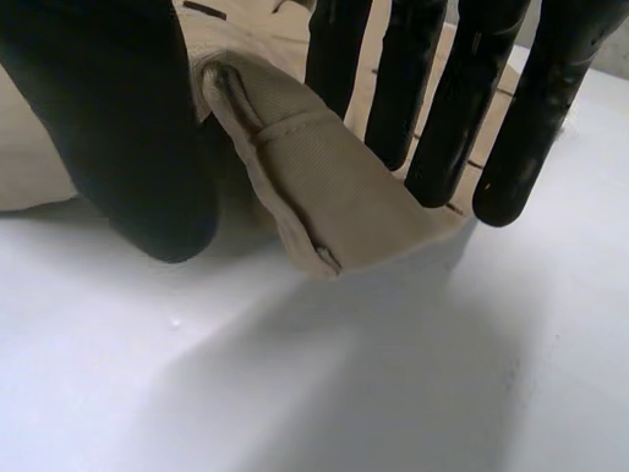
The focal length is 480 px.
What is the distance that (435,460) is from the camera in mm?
140

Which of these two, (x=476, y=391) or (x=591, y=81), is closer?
(x=476, y=391)

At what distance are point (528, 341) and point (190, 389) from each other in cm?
12.3

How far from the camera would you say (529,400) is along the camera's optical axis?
159 millimetres

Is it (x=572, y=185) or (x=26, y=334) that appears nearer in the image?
(x=26, y=334)

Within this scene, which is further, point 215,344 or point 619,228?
point 619,228

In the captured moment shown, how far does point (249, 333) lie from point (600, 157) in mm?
297

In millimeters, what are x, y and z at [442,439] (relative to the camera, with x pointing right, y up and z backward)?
(39, -62, -145)

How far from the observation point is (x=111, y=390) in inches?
5.75

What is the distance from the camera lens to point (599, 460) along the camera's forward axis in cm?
14.5

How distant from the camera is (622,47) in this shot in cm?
55.6

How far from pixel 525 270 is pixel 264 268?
117mm

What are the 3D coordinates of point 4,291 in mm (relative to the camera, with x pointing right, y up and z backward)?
(-106, -19, -169)

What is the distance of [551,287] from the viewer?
0.206 metres

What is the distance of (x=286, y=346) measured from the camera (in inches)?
6.49

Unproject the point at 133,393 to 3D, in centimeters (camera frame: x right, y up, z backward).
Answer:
(-5.4, -4.7, -14.7)

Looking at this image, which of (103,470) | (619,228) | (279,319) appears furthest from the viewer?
(619,228)

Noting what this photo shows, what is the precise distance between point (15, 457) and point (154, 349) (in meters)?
0.045

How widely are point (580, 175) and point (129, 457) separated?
299mm

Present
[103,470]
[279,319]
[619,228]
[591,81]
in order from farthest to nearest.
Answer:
1. [591,81]
2. [619,228]
3. [279,319]
4. [103,470]

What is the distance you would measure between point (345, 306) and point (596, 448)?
0.094m

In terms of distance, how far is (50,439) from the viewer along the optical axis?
13.4 centimetres

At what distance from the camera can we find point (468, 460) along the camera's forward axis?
0.141m
